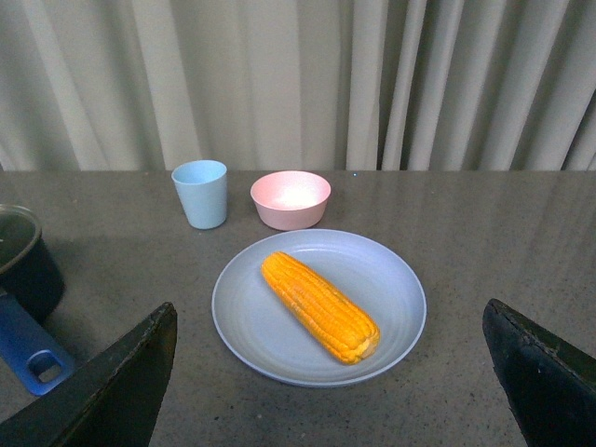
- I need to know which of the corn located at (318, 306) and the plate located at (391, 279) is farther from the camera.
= plate
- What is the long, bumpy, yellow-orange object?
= It is an ear of corn.
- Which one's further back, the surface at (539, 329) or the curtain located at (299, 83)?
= curtain located at (299, 83)
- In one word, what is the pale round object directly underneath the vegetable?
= Plate
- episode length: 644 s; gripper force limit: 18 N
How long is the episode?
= The episode is 644 s long.
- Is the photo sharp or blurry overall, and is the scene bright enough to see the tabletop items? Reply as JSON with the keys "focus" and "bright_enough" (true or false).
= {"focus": "sharp", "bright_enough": true}
